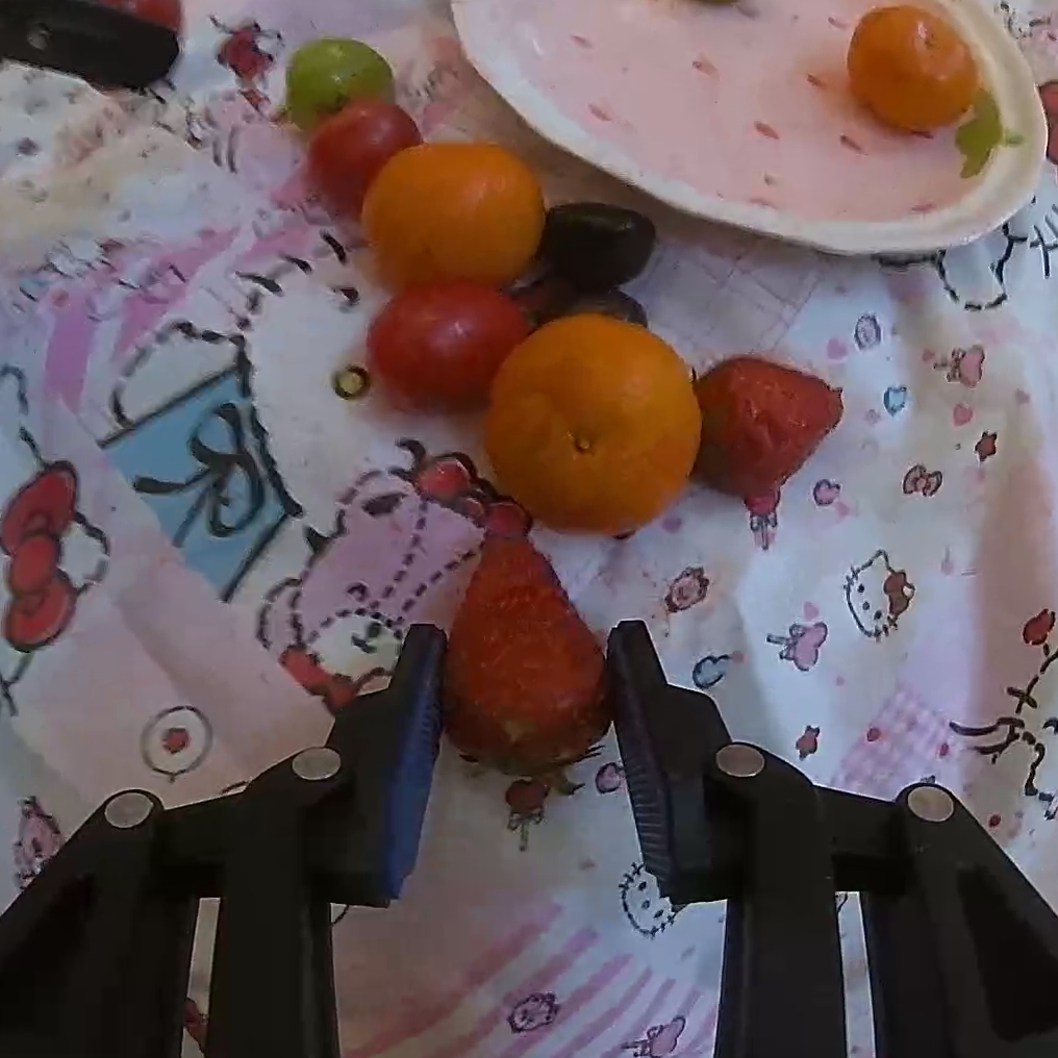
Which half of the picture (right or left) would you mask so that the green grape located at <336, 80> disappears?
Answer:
left
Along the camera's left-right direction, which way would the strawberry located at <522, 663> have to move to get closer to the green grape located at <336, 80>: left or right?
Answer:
left
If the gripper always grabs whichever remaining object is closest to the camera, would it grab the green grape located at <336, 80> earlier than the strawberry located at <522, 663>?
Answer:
no
